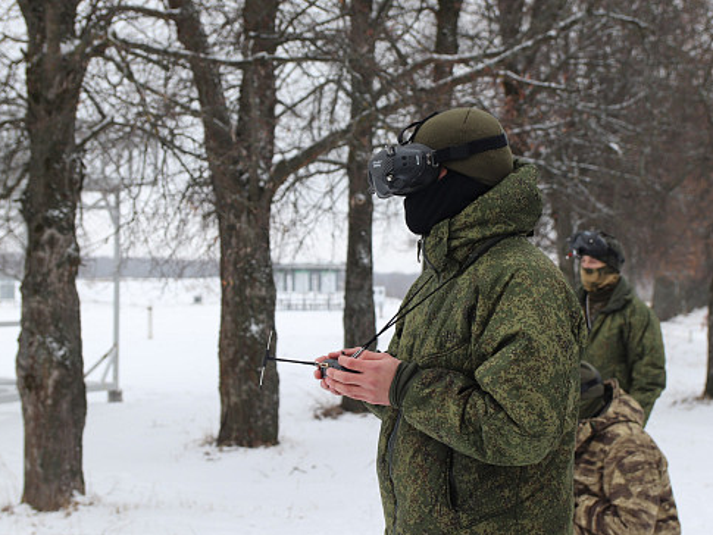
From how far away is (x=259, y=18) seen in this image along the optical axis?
9.39m

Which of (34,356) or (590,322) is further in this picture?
(34,356)

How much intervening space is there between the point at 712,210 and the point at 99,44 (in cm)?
2038

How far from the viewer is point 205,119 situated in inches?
339

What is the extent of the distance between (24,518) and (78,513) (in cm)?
42

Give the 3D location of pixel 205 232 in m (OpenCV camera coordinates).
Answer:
(-2.07, -0.47, 11.71)

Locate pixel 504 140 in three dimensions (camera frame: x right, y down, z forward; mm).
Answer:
(349, -299, 1996)

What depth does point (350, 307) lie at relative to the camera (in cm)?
1359

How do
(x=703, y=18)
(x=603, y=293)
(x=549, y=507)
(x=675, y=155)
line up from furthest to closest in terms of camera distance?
1. (x=675, y=155)
2. (x=703, y=18)
3. (x=603, y=293)
4. (x=549, y=507)

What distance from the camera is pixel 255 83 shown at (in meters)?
9.86

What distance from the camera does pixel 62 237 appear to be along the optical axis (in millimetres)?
7500

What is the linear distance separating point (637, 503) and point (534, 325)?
141 centimetres

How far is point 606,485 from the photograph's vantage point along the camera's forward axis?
9.44 ft

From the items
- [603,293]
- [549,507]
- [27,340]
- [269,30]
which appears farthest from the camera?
[269,30]

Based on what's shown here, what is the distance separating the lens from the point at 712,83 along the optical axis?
12.9 m

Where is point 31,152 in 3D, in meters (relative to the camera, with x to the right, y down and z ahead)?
(-2.80, -0.99, 7.41)

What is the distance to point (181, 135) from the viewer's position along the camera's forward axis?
25.4ft

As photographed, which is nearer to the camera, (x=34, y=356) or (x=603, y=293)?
(x=603, y=293)

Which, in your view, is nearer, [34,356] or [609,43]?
[34,356]

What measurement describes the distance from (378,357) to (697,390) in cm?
1603

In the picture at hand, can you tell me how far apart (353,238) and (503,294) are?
11884 millimetres

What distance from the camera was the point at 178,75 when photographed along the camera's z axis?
384 inches

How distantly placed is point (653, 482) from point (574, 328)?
4.03 feet
